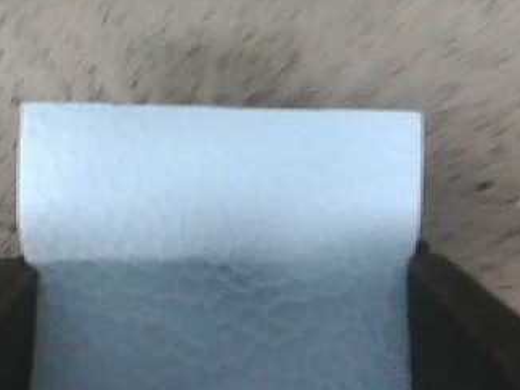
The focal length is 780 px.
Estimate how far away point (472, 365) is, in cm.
8.9
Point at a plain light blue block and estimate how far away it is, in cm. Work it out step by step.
Location: (222, 252)
Endpoints: (41, 318), (405, 321)
Size in pixels = √((405 − 41)² + (321 − 318)²) = 364 px
Physical size ≈ 5.1 cm
Distance = focal length × physical size ÷ size in pixels = 780 × 5.1 ÷ 364 = 10.9 cm
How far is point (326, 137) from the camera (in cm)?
11.3
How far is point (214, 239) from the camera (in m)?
0.112
